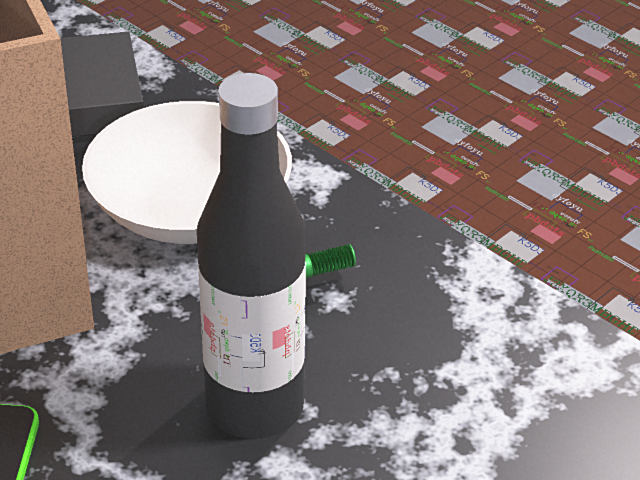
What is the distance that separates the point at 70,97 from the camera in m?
1.111

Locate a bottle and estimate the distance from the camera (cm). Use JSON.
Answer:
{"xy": [251, 272], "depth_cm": 80.9}

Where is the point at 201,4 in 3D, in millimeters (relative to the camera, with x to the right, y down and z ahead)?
(-226, -448, 2873)

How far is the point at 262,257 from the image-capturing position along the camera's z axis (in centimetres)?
80.5

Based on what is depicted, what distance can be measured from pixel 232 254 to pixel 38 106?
14.3 cm

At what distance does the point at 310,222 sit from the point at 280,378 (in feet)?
0.659

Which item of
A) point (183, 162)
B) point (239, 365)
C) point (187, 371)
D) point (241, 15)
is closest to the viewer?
point (239, 365)

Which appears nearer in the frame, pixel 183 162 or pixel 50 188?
pixel 50 188

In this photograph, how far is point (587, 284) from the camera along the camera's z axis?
7.513 feet

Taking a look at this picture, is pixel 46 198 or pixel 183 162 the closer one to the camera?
pixel 46 198

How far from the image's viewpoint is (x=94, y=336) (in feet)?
3.147

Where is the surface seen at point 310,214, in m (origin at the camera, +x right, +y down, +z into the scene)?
(-0.007, -0.018, 1.054)

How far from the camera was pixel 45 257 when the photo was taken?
0.912 metres

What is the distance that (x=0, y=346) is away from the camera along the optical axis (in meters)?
0.942

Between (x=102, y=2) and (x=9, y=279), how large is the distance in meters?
2.032

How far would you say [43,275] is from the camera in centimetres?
92.0

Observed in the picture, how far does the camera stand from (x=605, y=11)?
2.874m

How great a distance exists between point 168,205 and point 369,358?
199 mm
